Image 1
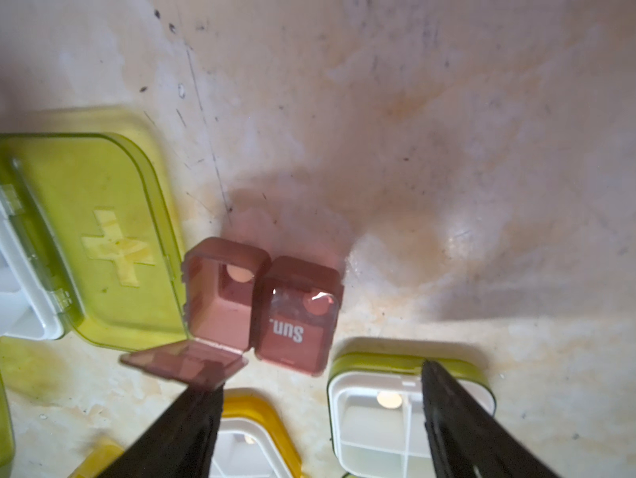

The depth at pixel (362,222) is 10.1 centimeters.
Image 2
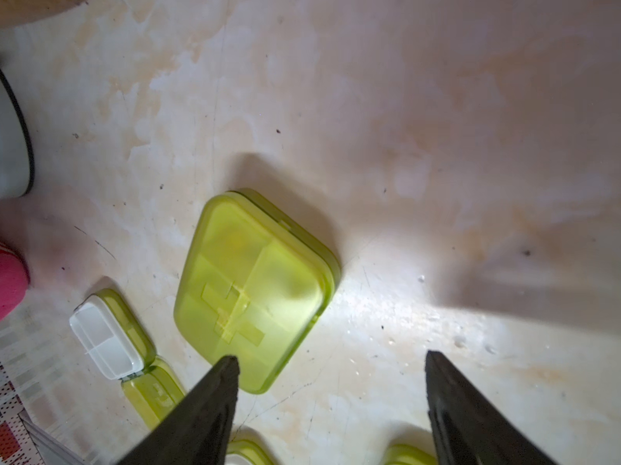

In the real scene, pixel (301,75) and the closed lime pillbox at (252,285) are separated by 8.7 centimeters, point to point.
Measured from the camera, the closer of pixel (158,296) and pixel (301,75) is pixel (301,75).
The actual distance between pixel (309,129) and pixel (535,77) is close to 7.8 centimeters.
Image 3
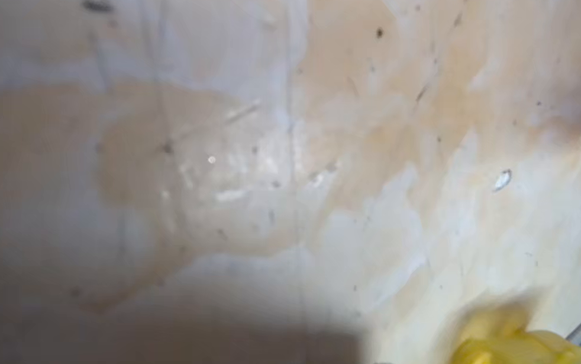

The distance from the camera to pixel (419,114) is 8.0 centimeters.
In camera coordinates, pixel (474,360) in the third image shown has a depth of 12.1 centimeters.
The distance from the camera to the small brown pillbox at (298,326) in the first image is 9.6 centimeters.
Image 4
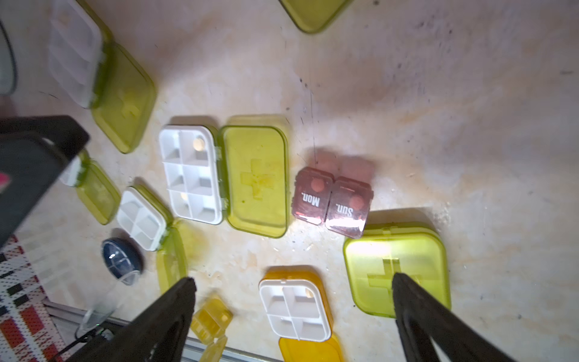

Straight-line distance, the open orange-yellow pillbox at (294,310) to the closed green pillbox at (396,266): 11.0 centimeters.
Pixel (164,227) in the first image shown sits 11.4 centimeters from the camera.
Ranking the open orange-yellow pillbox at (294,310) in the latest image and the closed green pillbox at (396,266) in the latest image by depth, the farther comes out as the open orange-yellow pillbox.
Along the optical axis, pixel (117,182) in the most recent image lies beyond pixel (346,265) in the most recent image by 11.0 centimeters.
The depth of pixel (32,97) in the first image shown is 10.4 centimeters.
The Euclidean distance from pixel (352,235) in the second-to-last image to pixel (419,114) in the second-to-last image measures 2.8 centimeters.
